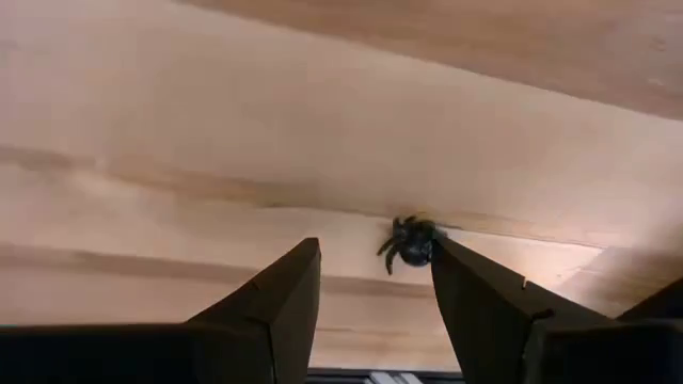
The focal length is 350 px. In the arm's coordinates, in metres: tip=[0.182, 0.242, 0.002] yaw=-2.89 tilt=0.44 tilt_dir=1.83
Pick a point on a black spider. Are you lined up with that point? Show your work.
Black spider: at (410, 241)
Going straight down, the gripper lands at: (379, 231)
Error right in the image ≈ 0.010 m
Error up in the image ≈ -0.002 m
Image right, in the arm's axes = (cos(yaw), sin(yaw)) = (cos(-2.89), sin(-2.89)) = (-0.969, -0.249)
Image up, in the arm's axes = (-sin(yaw), cos(yaw)) = (0.249, -0.969)
Move = error right × image right + error up × image up = 0.010 × (-0.969, -0.249) + (-0.002) × (0.249, -0.969) = (-0.010, -0.001) m
Goal = tip + move = (0.182, 0.242) + (-0.010, -0.001) = (0.172, 0.241) m
Distance to move = √((-0.010)² + (-0.001)²) = 0.010 m
Lined up (within 0.02 m)? 0.010 < 0.02, so yes
